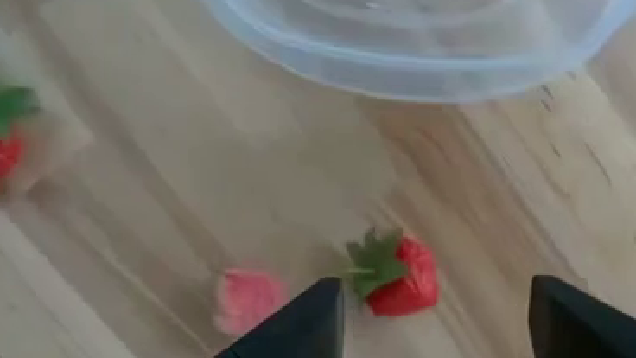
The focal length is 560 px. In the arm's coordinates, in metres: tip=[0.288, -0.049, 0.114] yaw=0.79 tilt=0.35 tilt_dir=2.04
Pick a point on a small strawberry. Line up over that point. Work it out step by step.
Small strawberry: pixel (394, 272)
Where the gripper would land: (386, 248)
Offset right in the image: about 0.003 m
Offset up in the image: about -0.008 m
Image right, in the arm's axes = (cos(yaw), sin(yaw)) = (cos(0.79), sin(0.79)) = (0.704, 0.710)
Image up, in the arm's axes = (-sin(yaw), cos(yaw)) = (-0.710, 0.704)
Move = offset right * image right + offset up * image up = 0.003 * (0.704, 0.710) + (-0.008) * (-0.710, 0.704) = (0.008, -0.004) m
Target = tip + move = (0.288, -0.049) + (0.008, -0.004) = (0.296, -0.053) m
Length of the move = sqrt(0.008^2 + (-0.004)^2) = 0.009 m
Lined up before moving (within 0.02 m)? 0.009 < 0.02, so yes
